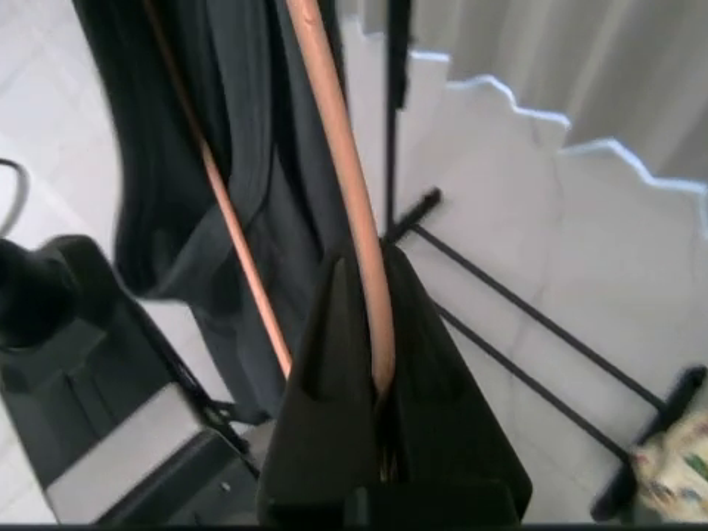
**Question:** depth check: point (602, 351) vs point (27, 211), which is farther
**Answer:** point (27, 211)

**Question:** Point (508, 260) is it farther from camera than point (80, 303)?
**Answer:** Yes.

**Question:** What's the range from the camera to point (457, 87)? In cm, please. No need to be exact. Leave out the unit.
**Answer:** 153

